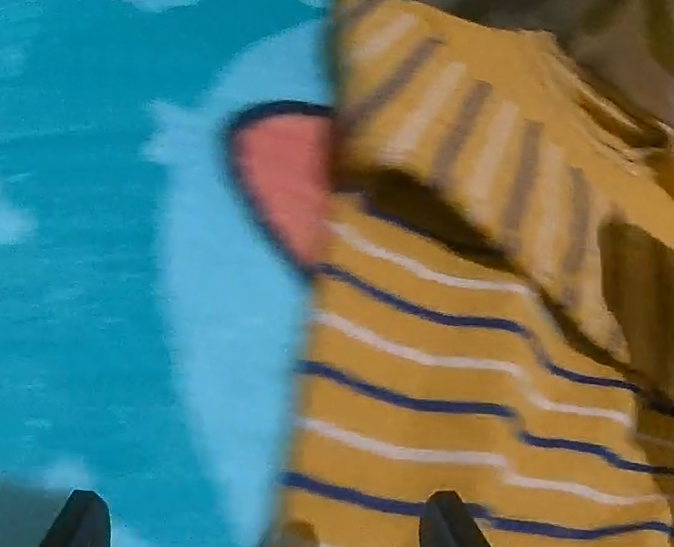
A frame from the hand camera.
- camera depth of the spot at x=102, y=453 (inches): 6
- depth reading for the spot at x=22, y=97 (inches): 8
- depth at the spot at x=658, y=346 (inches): 11
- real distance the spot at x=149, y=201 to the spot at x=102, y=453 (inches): 4
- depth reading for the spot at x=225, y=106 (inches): 9
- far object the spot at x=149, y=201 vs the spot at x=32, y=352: spot at x=149, y=201
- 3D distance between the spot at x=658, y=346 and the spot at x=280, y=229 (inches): 9
